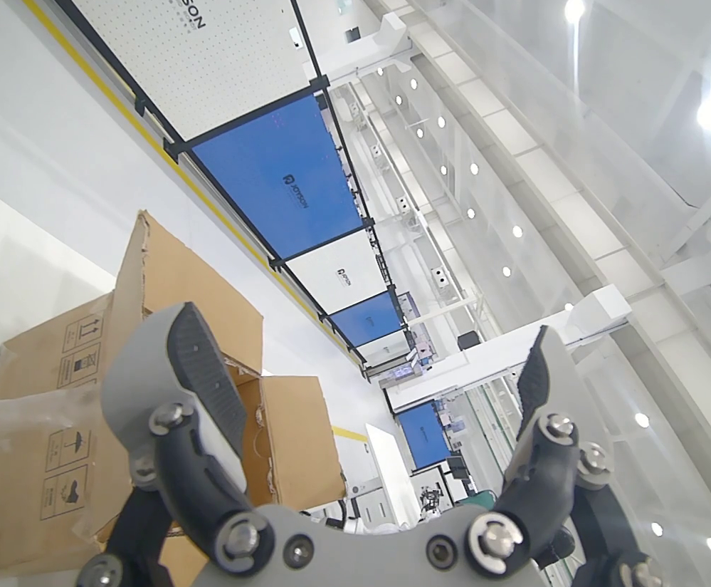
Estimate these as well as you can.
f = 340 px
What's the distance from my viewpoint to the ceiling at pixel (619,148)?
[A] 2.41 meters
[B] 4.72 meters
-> [B] 4.72 meters
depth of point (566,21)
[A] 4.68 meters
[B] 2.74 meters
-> [A] 4.68 meters
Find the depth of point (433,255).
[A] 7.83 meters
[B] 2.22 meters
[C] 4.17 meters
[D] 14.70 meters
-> [A] 7.83 meters
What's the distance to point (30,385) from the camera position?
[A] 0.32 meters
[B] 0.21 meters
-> [A] 0.32 meters
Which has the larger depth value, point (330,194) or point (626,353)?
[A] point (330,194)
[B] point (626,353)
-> [B] point (626,353)
